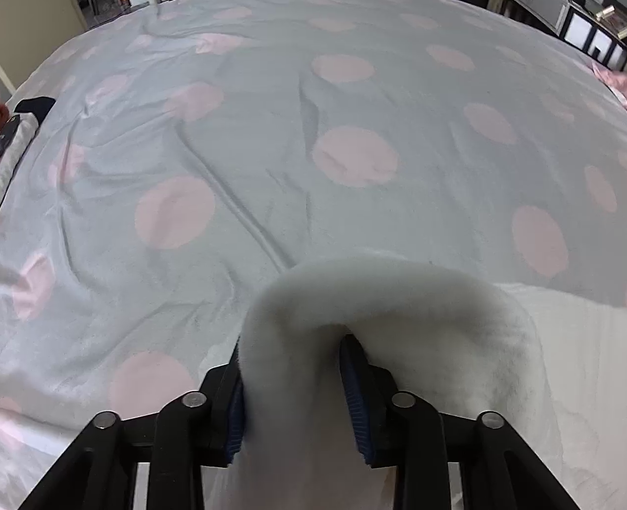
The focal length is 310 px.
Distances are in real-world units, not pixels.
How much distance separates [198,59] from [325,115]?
0.214 meters

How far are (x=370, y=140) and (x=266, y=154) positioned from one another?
0.091 meters

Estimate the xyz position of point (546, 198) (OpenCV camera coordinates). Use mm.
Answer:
(232, -58, 236)

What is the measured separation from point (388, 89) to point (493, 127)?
123 mm

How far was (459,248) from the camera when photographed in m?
0.212

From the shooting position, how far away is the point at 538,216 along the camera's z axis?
226mm

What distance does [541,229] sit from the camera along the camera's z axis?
22.1 cm

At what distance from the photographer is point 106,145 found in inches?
10.30

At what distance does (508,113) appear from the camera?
0.950 feet

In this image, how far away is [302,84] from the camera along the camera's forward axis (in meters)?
0.291

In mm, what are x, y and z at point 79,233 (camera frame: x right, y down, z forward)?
(-209, -21, 216)

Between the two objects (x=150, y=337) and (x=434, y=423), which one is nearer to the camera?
(x=434, y=423)

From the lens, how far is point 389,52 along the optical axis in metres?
0.332

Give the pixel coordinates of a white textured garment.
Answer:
(377, 304)

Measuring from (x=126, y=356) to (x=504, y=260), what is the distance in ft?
0.949

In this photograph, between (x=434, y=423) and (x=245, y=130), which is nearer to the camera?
(x=434, y=423)

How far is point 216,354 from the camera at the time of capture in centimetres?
17.9

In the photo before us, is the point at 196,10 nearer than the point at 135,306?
No

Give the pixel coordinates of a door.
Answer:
(5, 2)
